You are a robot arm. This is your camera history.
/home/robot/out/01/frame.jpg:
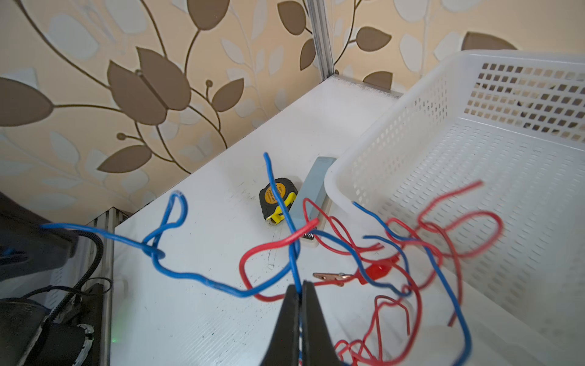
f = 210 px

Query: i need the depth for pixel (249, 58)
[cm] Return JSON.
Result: {"estimate_cm": 55.3}
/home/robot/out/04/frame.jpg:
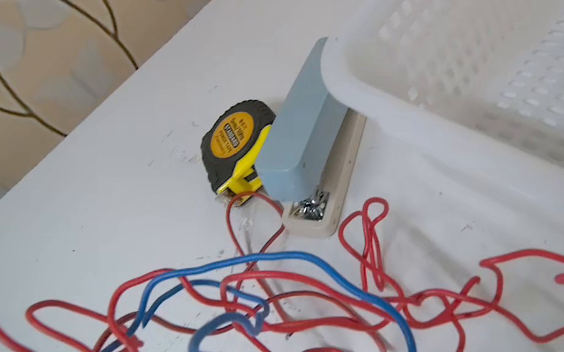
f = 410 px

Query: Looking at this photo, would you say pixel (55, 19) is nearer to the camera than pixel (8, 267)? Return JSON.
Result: {"estimate": false}
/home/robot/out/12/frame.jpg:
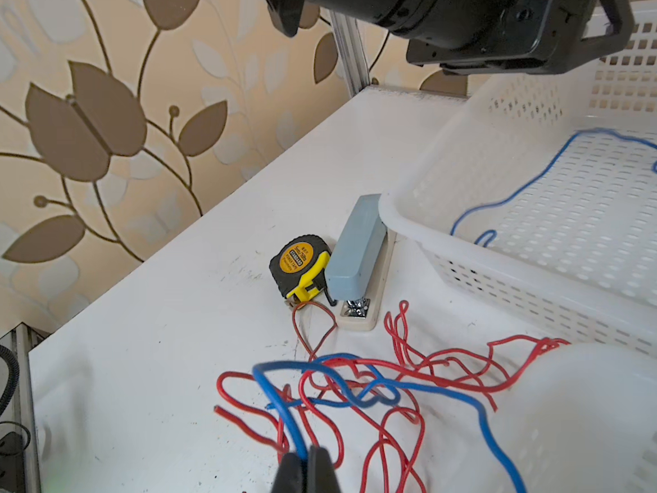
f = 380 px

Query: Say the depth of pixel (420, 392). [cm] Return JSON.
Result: {"estimate_cm": 31.1}
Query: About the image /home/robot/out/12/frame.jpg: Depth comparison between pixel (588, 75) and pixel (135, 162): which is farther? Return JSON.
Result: {"estimate": "pixel (135, 162)"}
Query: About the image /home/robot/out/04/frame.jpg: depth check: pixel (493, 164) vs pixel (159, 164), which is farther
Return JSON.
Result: {"estimate": "pixel (159, 164)"}
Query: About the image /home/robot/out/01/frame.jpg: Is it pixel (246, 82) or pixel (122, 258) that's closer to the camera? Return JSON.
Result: {"estimate": "pixel (122, 258)"}
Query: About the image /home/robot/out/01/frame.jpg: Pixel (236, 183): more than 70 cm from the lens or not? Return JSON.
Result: {"estimate": false}
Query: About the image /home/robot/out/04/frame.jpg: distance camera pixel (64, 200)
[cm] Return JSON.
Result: {"estimate_cm": 45.3}
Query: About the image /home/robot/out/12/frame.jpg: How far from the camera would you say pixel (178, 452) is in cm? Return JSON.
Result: {"estimate_cm": 33.7}
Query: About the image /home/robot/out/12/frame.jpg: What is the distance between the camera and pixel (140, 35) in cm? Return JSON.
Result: {"estimate_cm": 53.3}
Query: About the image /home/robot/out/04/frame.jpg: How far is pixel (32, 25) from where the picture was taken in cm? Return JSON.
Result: {"estimate_cm": 52.3}
